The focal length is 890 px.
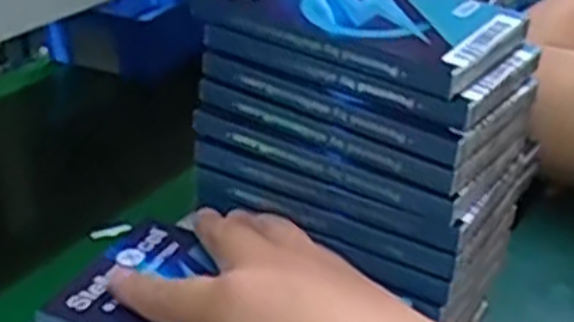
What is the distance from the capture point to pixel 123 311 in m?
0.363

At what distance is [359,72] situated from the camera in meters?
0.368

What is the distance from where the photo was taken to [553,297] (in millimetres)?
551

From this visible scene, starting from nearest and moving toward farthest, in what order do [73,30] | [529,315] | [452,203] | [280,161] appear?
[452,203], [280,161], [529,315], [73,30]

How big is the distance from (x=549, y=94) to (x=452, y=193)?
11.23 inches

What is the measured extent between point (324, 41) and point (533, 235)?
30.6cm

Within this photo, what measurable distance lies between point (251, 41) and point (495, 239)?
145mm

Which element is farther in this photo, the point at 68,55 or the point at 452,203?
the point at 68,55

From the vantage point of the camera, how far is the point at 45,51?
86.8 cm

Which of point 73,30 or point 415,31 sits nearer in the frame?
point 415,31

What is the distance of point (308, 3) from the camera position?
39.4cm

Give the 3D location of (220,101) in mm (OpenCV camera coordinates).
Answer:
(-31, -27, 410)

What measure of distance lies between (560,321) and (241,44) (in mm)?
286

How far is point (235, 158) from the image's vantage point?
40.8cm

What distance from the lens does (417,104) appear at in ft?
1.167

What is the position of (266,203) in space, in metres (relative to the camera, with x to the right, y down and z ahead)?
(-0.009, 0.019, 0.407)

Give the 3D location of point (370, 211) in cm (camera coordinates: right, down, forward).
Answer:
(3.6, 2.2, 37.7)

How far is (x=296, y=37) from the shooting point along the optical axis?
381mm

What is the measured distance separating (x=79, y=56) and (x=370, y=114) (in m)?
0.544

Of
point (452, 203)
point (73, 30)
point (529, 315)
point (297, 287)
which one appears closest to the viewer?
point (297, 287)

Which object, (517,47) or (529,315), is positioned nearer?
(517,47)

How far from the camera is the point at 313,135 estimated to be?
387mm

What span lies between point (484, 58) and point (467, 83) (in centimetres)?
1.8
